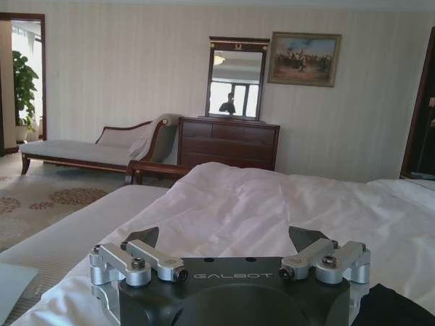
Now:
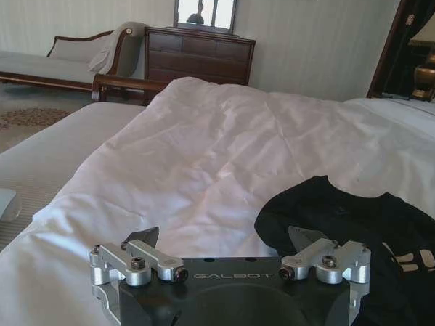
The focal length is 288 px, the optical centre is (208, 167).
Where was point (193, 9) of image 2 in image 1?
[224, 99]
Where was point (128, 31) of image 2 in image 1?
[164, 121]
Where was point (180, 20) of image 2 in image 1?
[211, 110]
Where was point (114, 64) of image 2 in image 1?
[150, 150]
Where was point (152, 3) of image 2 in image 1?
[187, 97]
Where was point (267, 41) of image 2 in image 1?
[291, 126]
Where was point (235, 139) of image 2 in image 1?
[241, 224]
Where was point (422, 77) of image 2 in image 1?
out of view
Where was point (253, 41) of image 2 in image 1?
[278, 127]
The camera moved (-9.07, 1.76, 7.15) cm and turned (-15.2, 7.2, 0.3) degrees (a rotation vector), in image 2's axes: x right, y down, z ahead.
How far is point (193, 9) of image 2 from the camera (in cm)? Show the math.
In image 1: (224, 99)
Lens distortion: small
Without the rotation = (224, 99) rotated by (15.2, -7.2, -0.3) degrees = (187, 11)
Parallax in x = 187 − 193 = -6 px, too small to triangulate
Estimated depth ≈ 319.2 cm
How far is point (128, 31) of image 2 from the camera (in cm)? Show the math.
In image 1: (164, 121)
Lens distortion: small
Without the rotation = (164, 121) rotated by (15.2, -7.2, -0.3) degrees = (120, 35)
Parallax in x = 120 − 128 = -8 px, too small to triangulate
Estimated depth ≈ 268.0 cm
